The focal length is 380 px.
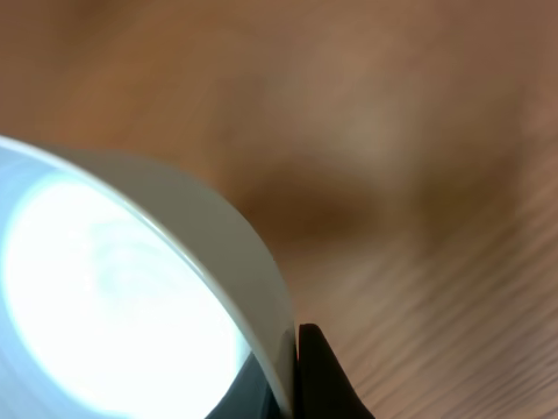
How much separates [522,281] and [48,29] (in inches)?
14.92

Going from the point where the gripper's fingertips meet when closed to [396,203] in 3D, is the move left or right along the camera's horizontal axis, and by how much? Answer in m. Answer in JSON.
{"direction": "right", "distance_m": 0.071}

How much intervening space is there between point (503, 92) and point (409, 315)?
0.468ft

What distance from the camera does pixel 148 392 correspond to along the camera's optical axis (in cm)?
13.1

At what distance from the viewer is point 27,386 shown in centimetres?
13.4

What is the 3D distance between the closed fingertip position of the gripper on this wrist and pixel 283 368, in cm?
2.5

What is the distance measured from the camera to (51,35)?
29.6 cm

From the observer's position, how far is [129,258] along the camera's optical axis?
0.12m

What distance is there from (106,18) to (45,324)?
0.24 m

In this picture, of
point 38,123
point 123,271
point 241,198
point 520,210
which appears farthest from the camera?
point 38,123

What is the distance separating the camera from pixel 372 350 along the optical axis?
0.806 ft

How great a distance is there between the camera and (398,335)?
0.24 m

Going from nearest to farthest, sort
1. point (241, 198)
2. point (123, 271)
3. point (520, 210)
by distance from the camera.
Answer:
point (123, 271), point (520, 210), point (241, 198)

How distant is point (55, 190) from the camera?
11.6cm

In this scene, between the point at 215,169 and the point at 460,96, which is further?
the point at 215,169

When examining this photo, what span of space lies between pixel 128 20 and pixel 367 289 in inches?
9.99

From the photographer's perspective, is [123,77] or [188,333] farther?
[123,77]

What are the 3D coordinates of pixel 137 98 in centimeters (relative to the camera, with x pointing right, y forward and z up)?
(-10.4, 27.9, 8.2)

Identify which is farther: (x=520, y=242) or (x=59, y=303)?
(x=520, y=242)

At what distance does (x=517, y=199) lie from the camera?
21.0cm

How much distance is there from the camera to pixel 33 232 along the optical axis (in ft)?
0.40

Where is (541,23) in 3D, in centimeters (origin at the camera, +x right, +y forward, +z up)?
(14.1, 19.7, 10.0)

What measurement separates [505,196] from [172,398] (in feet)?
0.65

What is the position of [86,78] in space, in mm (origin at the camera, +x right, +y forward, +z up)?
(-147, 291, 100)

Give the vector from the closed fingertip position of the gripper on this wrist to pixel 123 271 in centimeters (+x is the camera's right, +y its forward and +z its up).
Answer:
(-5.1, 2.5, 1.5)

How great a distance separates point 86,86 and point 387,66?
0.22m

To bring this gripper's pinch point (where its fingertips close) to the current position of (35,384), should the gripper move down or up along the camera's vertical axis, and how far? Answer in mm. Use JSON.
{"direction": "down", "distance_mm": 28}
